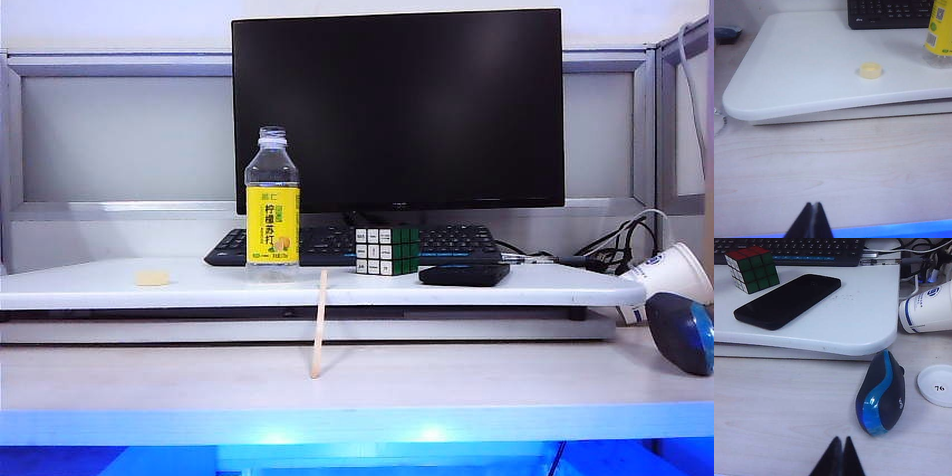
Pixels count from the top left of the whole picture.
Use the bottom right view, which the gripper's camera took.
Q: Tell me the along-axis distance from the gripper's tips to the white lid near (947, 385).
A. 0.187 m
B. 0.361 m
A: A
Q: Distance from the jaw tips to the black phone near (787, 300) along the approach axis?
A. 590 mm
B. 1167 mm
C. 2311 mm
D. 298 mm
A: D
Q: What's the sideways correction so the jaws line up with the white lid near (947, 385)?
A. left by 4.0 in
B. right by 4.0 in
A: B
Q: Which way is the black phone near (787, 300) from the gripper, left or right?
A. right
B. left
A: B
